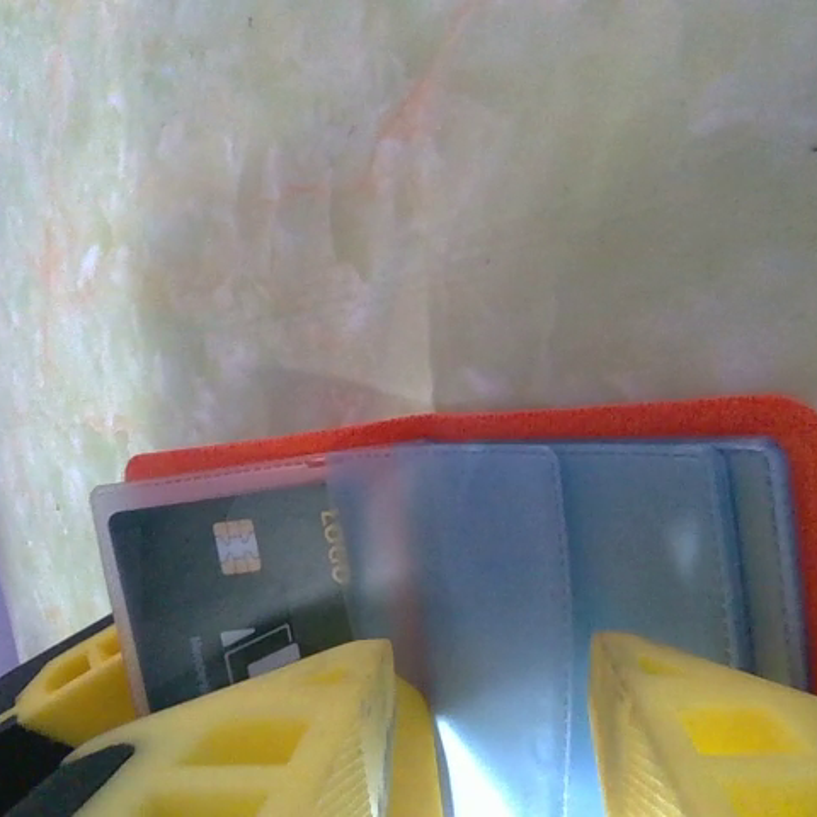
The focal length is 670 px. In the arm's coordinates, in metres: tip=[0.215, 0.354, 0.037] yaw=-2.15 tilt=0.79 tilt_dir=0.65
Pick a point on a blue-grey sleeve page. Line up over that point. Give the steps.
Blue-grey sleeve page: pixel (492, 562)
Spot straight below the gripper: (565, 622)
Error right in the image: about -0.014 m
Error up in the image: about 0.007 m
Image right, in the arm's axes = (cos(yaw), sin(yaw)) = (cos(-2.15), sin(-2.15)) = (-0.547, -0.837)
Image up, in the arm's axes = (-sin(yaw), cos(yaw)) = (0.837, -0.547)
Move = error right * image right + error up * image up = -0.014 * (-0.547, -0.837) + 0.007 * (0.837, -0.547) = (0.014, 0.008) m
Target = tip + move = (0.215, 0.354) + (0.014, 0.008) = (0.229, 0.362) m
Distance to move = sqrt(0.014^2 + 0.008^2) = 0.016 m
Lined up already (within 0.02 m)? 0.016 < 0.02, so yes
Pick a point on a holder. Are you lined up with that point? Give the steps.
Holder: pixel (611, 417)
Spot straight below the gripper: (565, 622)
Error right in the image: about 0.003 m
Error up in the image: about 0.032 m
Image right, in the arm's axes = (cos(yaw), sin(yaw)) = (cos(-2.15), sin(-2.15)) = (-0.547, -0.837)
Image up, in the arm's axes = (-sin(yaw), cos(yaw)) = (0.837, -0.547)
Move = error right * image right + error up * image up = 0.003 * (-0.547, -0.837) + 0.032 * (0.837, -0.547) = (0.025, -0.020) m
Target = tip + move = (0.215, 0.354) + (0.025, -0.020) = (0.240, 0.334) m
Distance to move = sqrt(0.025^2 + (-0.020)^2) = 0.032 m
Lined up (within 0.02 m)? 0.032 >= 0.02, so no
